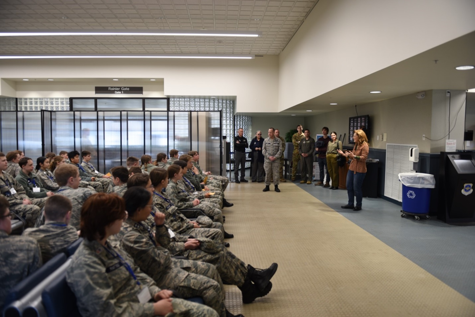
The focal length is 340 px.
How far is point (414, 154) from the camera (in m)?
6.219
